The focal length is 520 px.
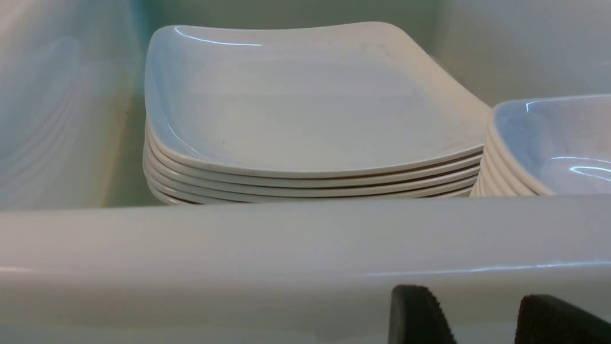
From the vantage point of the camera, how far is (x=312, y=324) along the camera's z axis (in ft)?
0.39

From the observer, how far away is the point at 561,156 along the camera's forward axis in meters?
0.26

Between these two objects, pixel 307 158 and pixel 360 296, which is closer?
pixel 360 296

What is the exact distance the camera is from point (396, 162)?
1.012ft

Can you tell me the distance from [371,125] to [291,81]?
89mm

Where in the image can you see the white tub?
(260,250)

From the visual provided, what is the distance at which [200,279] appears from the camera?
0.372 ft

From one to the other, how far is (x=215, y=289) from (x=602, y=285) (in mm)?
87

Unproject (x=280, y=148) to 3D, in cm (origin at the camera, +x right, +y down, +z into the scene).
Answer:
(-1.6, -1.5, 33.5)

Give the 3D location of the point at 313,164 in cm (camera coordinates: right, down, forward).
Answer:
(0.5, -0.4, 31.0)

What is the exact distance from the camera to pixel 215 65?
0.43 m

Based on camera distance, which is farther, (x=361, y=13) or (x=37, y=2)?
(x=361, y=13)

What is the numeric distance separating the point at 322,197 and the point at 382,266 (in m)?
0.19

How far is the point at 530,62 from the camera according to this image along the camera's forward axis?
15.86 inches

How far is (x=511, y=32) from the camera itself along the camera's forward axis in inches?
16.96

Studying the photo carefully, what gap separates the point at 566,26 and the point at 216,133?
24.7cm

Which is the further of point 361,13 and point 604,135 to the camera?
point 361,13

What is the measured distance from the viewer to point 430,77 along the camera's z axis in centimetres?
42.6
